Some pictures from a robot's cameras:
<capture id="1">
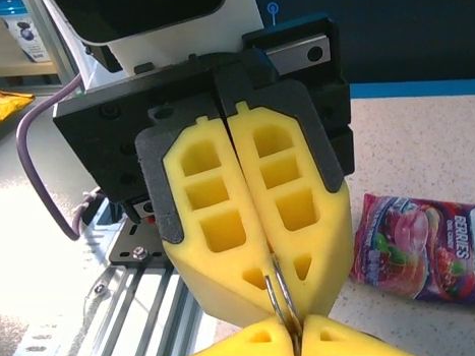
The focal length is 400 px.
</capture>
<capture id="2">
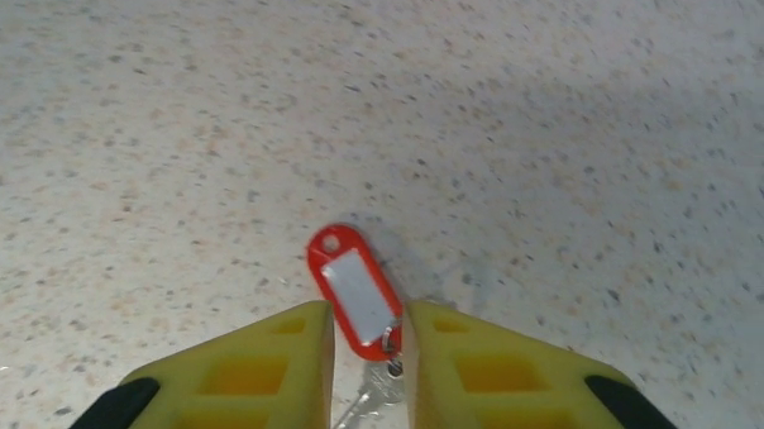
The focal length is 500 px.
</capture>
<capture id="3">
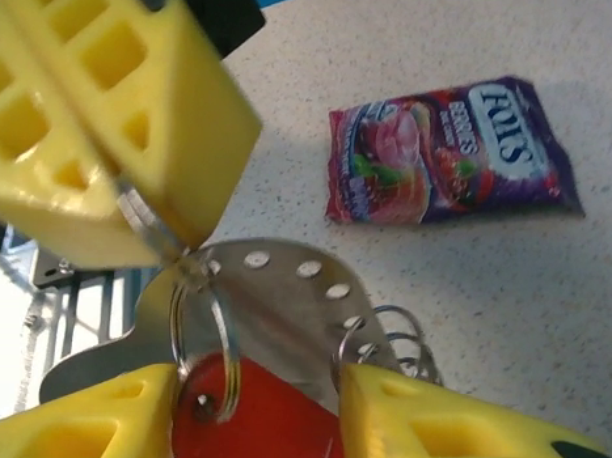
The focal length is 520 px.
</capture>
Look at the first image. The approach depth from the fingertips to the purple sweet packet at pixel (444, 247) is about 9 inches.
